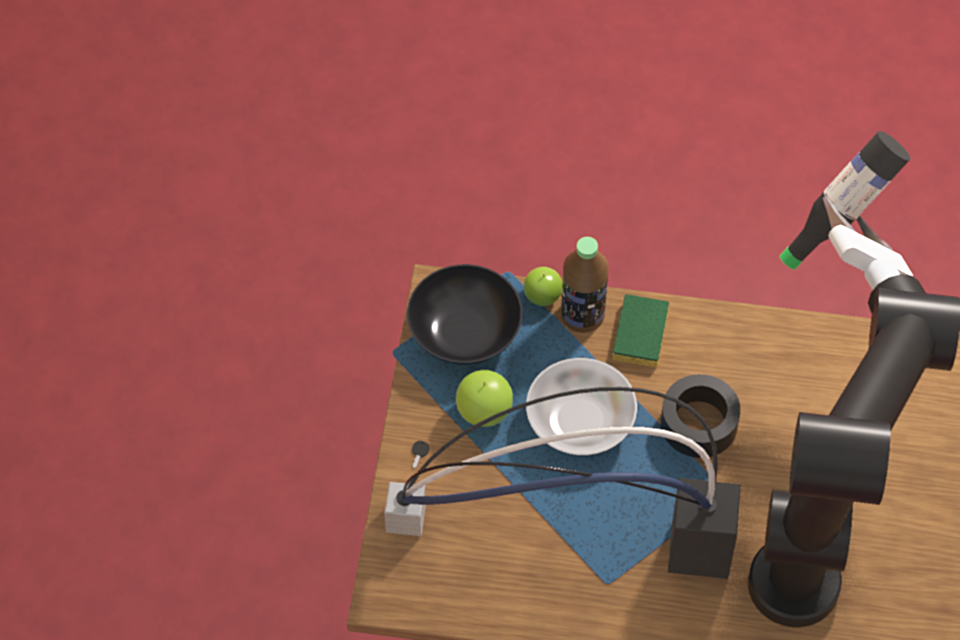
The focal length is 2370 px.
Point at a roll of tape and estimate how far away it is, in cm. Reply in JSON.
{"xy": [707, 394], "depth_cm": 351.5}
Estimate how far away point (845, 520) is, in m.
3.181
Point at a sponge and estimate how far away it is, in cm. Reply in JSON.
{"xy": [641, 330], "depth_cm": 357.6}
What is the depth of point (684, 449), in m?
3.477
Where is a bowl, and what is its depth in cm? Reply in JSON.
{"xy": [581, 405], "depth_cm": 353.0}
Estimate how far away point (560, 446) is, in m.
3.475
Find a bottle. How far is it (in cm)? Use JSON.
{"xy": [849, 193], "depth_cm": 331.8}
